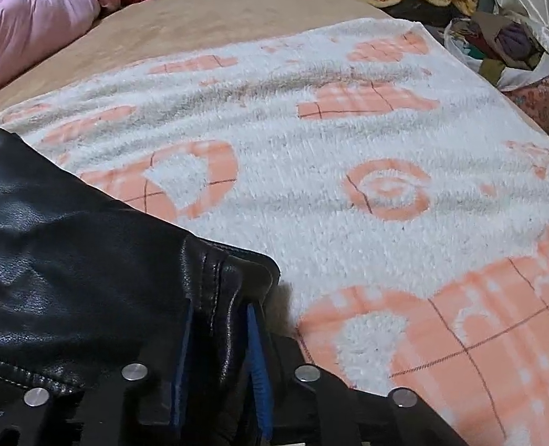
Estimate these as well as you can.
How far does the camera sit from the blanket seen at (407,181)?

8.7 inches, roughly.

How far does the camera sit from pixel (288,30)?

19.5 inches, roughly.

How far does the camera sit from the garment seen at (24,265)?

3.9 inches, roughly.

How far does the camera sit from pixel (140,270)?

4.4 inches, roughly.

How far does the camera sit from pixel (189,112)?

12.0 inches, roughly.

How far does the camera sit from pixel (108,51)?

22.7 inches, roughly.

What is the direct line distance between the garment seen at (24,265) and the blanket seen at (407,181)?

Around 9.3 inches, point to point.

